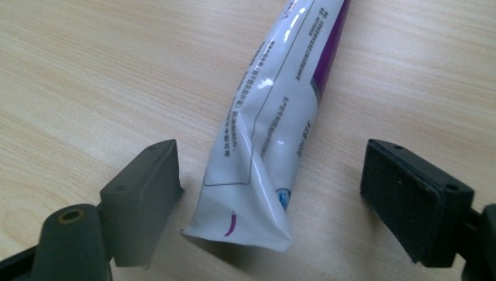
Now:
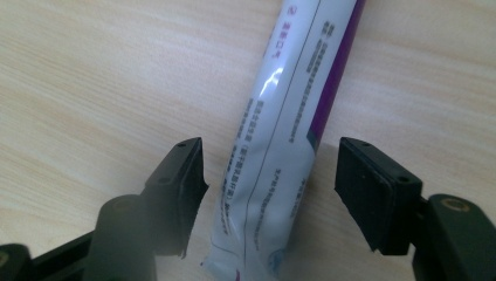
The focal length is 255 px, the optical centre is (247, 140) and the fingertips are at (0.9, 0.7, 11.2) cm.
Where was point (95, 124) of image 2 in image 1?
[97, 90]
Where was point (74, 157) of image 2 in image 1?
[64, 117]
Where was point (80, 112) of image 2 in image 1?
[85, 80]
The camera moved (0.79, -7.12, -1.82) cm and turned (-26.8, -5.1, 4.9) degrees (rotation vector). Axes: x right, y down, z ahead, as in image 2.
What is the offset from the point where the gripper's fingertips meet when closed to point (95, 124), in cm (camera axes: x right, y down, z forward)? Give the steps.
Match in image 1: (97, 90)
Lens distortion: small
Corrected for the turn = (97, 90) rotated by (26.8, 5.1, -4.9) degrees = (88, -35)
Disparity in y = -35 - 124 = -159 px
Pixels from centre = -35 - 140 = -175 px
Depth = (focal length * move down - pixels from centre * move ahead) / disparity = (255 * (-7.12) - (-175) * (-1.82)) / (-159) = (-1815.6 - 318.5) / (-159) = -2134.1 / (-159) = 13.4 cm
Right of the camera = (x - centre x) * depth / focal length = (95 - 247) * 13.4 / 255 = -8.0 cm
Down from the camera = (y - centre y) * depth / focal length = (124 - 140) * 13.4 / 255 = -0.8 cm
Offset = (right, down, depth) - fingertips = (-8.0, -0.8, 13.4) - (0.9, 0.7, 11.2) = (-8.9, -1.5, 2.2) cm
If I closed now, would that point be between the fingertips? no
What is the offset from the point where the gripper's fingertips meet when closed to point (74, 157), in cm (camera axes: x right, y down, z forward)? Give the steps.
Match in image 1: (64, 117)
Lens distortion: small
Corrected for the turn = (64, 117) rotated by (26.8, 5.1, -4.9) degrees = (66, 5)
Disparity in y = 5 - 157 = -152 px
Pixels from centre = 5 - 140 = -135 px
Depth = (focal length * move down - pixels from centre * move ahead) / disparity = (255 * (-7.12) - (-135) * (-1.82)) / (-152) = (-1815.6 - 245.7) / (-152) = -2061.3 / (-152) = 13.6 cm
Right of the camera = (x - centre x) * depth / focal length = (74 - 247) * 13.6 / 255 = -9.2 cm
Down from the camera = (y - centre y) * depth / focal length = (157 - 140) * 13.6 / 255 = 0.9 cm
Offset = (right, down, depth) - fingertips = (-9.2, 0.9, 13.6) - (0.9, 0.7, 11.2) = (-10.1, 0.2, 2.4) cm
If I closed now, would that point be between the fingertips? no
